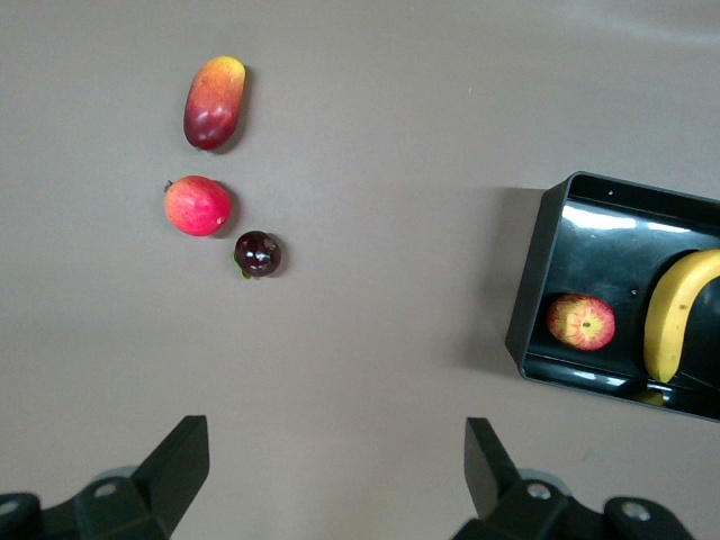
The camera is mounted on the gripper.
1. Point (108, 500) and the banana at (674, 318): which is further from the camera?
The banana at (674, 318)
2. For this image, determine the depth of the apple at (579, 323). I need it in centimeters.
52.6 cm
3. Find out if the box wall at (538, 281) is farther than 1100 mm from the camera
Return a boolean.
False
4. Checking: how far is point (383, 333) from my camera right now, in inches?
23.9 in
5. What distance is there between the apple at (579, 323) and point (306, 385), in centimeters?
37.0 cm
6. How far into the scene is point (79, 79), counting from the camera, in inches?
23.5 in
